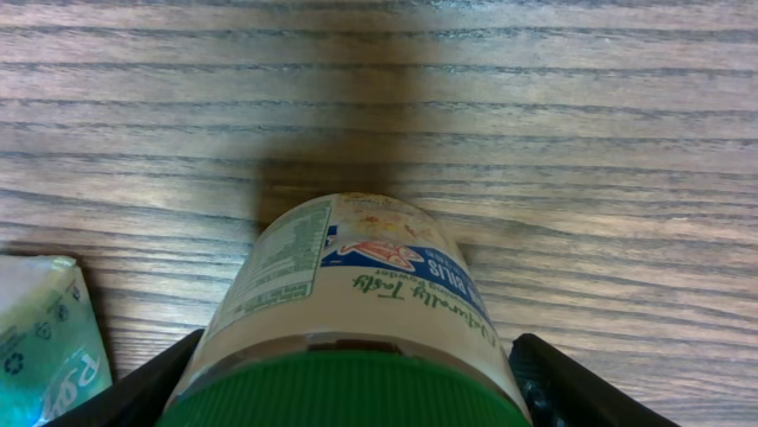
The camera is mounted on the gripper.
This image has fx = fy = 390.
Prompt: From the viewpoint of someone looking out from the camera, is the smaller teal packet @ <53, 362> on their left or right?
Response: left

Prompt: If you extend the line from the lid @ <333, 389> through the smaller teal packet @ <53, 362> beyond the smaller teal packet @ <53, 362>, does it keep heading left or right horizontally?
Response: left

